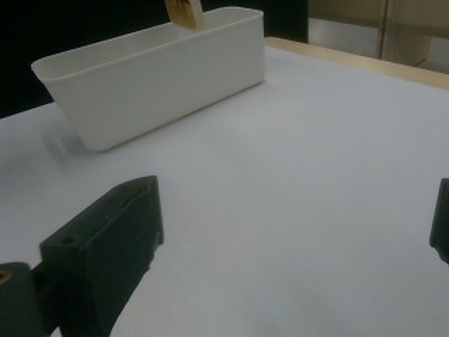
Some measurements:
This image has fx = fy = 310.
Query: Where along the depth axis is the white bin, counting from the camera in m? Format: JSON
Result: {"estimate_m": 0.335}
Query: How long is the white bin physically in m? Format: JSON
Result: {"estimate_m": 0.259}
